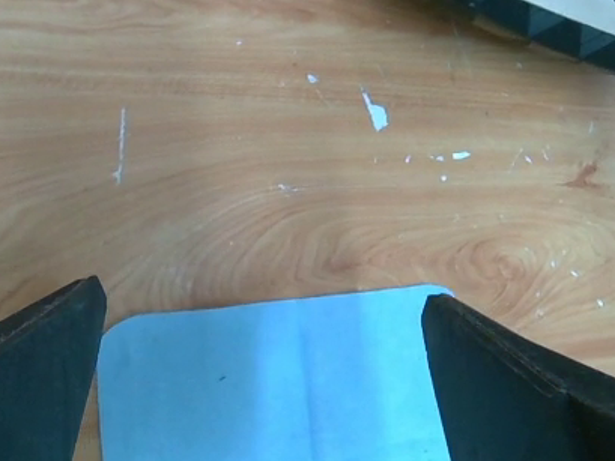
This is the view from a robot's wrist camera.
Question: State the distance between the gripper fingertips and the small light blue cloth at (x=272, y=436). Answer in millimetres.
Answer: about 60 mm

